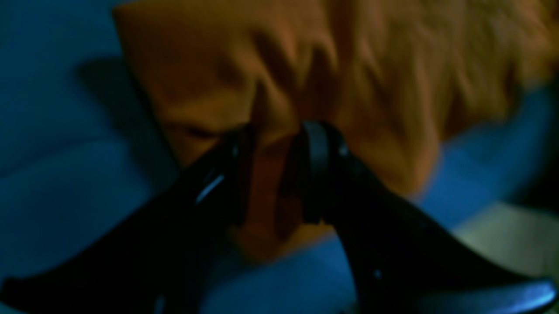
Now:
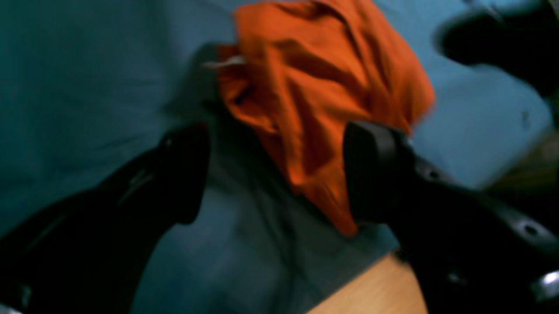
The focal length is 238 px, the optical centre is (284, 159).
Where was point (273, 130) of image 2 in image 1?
moved
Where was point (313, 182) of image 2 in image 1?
moved
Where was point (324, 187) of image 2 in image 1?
moved
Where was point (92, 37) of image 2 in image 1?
out of view
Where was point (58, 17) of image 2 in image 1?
out of view
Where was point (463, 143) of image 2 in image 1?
out of view
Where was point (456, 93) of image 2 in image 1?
out of view
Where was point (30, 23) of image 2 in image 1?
out of view
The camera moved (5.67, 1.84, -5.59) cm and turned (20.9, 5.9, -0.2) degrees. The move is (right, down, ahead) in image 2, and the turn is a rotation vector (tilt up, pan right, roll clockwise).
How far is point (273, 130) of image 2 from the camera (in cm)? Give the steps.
Same point in image 1: it moved, so can't triangulate
Depth by eye ≈ 17.0 cm
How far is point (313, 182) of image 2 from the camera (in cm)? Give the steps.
Same point in image 1: it moved, so can't triangulate
Depth by eye ≈ 16.0 cm
